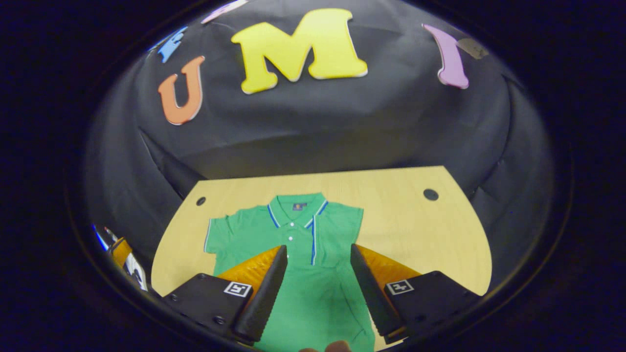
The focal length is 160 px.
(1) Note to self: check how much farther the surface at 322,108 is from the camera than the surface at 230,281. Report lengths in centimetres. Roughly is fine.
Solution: Looks like 31 centimetres.
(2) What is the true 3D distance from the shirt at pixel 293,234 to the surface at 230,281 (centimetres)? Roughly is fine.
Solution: I'd say 32 centimetres.
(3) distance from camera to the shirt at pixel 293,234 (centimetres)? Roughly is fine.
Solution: Approximately 37 centimetres.
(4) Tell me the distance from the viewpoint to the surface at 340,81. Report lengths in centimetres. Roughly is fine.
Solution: 31 centimetres.
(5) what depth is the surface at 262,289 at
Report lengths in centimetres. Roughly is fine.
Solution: Roughly 7 centimetres.
